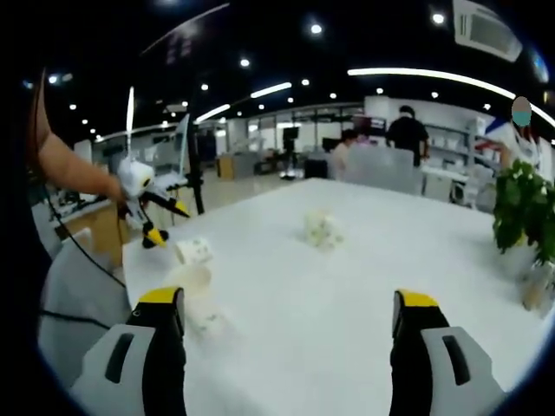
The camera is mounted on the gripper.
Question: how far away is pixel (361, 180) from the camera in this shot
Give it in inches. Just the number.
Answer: 43

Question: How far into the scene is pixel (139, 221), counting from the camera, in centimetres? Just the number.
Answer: 29

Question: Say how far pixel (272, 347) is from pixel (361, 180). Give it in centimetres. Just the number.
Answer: 110

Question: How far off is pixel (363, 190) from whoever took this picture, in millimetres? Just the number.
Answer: 985

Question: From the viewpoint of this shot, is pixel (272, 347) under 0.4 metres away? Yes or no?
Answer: yes

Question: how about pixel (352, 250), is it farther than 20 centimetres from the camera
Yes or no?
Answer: yes

